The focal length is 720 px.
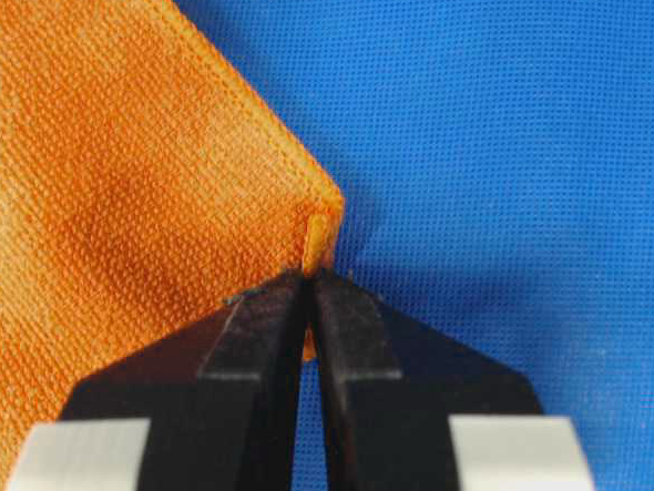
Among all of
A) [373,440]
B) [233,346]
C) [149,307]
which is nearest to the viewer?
[373,440]

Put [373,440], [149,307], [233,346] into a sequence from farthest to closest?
[149,307], [233,346], [373,440]

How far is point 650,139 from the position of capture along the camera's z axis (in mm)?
173

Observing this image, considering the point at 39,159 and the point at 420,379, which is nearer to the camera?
the point at 420,379

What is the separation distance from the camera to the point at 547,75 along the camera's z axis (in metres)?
0.176

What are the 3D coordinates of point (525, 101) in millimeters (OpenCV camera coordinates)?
(48, -35, 176)

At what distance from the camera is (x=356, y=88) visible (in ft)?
0.587

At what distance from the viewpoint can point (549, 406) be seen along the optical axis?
169mm

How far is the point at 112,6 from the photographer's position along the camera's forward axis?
0.174 metres

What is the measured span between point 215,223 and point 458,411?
0.099m

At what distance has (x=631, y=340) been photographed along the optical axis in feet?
0.555

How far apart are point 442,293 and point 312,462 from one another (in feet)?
0.167

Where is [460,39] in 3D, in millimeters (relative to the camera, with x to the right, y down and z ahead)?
(33, -51, 179)

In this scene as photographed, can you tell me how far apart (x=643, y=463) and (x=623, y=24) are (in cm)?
10.4

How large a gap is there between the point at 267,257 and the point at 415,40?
0.215ft

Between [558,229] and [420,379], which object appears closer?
[420,379]

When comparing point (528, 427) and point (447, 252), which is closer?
point (528, 427)

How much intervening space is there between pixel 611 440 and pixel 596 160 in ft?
0.216

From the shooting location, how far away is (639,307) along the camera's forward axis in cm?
17.0

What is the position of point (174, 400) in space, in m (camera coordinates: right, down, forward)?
(-0.018, 0.018, 0.083)

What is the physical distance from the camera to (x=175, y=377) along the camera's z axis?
0.295ft

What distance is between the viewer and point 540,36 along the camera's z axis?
17.8 centimetres

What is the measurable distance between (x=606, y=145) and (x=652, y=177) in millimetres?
13
